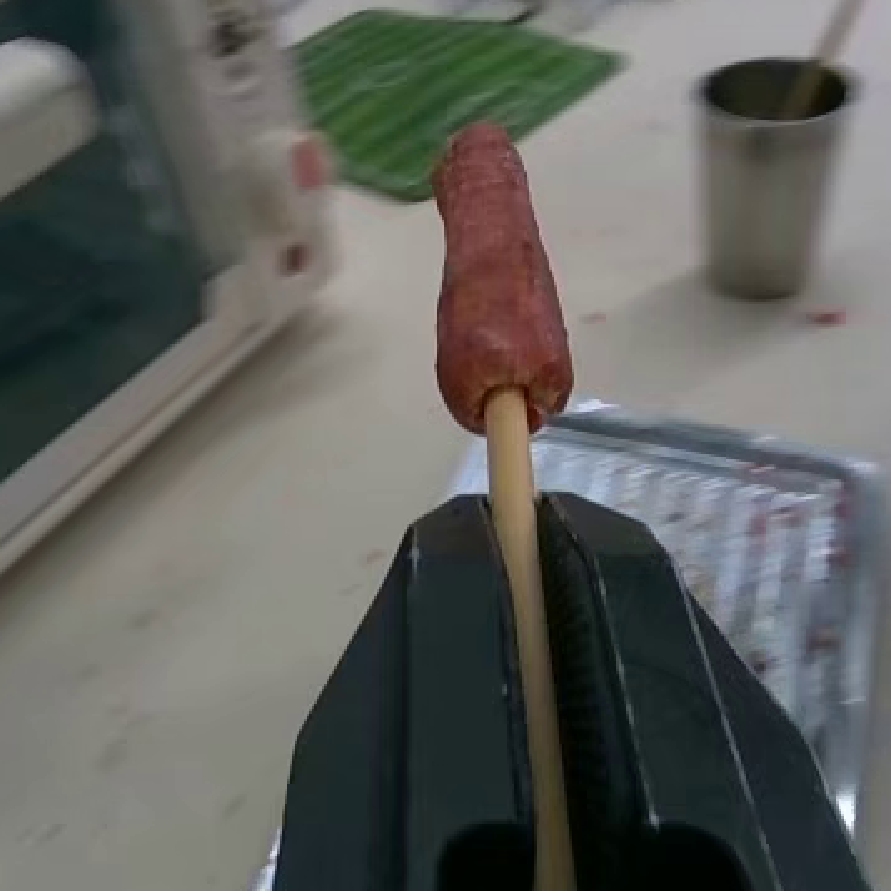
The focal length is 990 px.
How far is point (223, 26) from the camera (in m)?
0.333
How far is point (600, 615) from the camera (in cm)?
7.3
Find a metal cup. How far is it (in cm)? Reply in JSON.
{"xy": [764, 163], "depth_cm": 36.5}
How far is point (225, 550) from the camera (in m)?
0.347
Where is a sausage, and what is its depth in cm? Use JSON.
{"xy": [500, 320], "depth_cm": 12.0}
